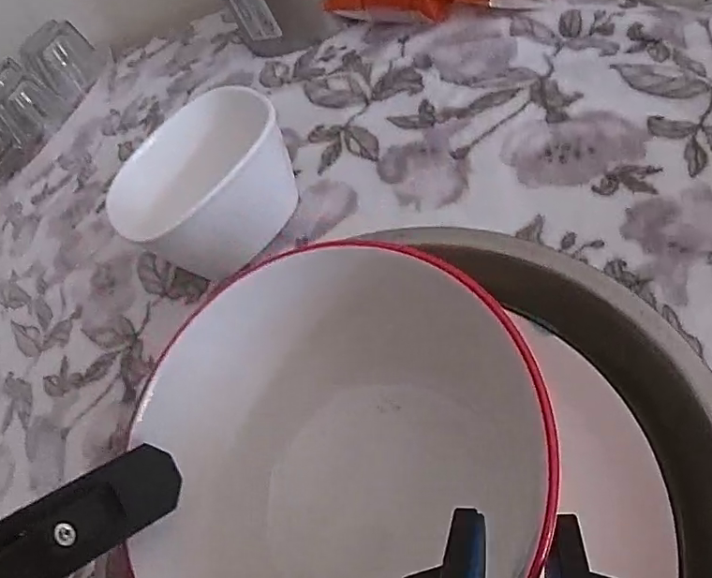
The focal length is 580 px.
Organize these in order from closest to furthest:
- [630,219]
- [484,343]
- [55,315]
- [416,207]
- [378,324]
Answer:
[484,343] < [378,324] < [630,219] < [416,207] < [55,315]

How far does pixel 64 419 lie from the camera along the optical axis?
339mm

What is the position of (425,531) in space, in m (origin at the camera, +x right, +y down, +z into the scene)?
(0.018, 0.068, 0.151)

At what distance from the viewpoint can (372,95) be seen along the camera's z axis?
376mm

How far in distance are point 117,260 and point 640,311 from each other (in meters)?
0.354

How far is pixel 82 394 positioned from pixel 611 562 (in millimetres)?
325

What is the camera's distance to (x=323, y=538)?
16.4cm

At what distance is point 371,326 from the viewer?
0.527 feet

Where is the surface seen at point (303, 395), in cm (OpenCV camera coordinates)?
(-1.7, 3.2, 17.6)

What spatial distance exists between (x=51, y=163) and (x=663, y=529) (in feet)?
2.151

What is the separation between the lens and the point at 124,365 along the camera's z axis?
1.103 ft

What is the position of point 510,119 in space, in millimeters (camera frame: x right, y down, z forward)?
(84, -100, 314)

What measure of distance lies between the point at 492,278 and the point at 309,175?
19.6 centimetres

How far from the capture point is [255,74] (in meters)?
0.465

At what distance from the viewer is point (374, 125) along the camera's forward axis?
0.357 meters

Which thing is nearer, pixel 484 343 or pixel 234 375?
pixel 484 343

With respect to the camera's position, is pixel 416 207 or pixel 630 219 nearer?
pixel 630 219

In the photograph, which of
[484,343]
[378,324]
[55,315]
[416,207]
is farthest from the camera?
[55,315]

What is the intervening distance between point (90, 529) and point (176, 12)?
0.676 meters

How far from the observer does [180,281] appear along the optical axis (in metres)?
0.352

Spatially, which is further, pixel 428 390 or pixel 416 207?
pixel 416 207

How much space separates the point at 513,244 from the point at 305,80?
0.293 metres

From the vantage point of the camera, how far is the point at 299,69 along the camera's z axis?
438 millimetres
